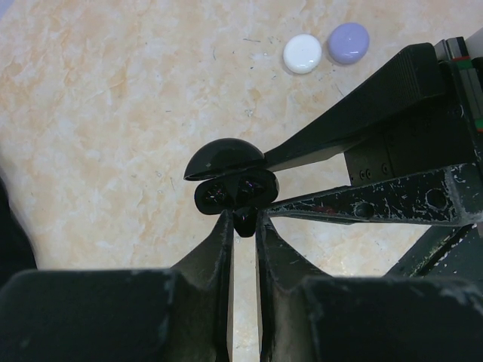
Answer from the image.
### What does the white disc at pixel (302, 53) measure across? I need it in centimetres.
I'd say 5.0 centimetres.

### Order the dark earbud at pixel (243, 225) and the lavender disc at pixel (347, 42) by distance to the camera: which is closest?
The dark earbud sits closer.

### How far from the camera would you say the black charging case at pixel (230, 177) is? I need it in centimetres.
Its depth is about 16.3 centimetres.

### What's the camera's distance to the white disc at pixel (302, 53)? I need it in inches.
14.7 inches or so.

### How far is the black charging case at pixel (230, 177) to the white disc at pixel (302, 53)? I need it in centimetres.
27.6 centimetres or so.

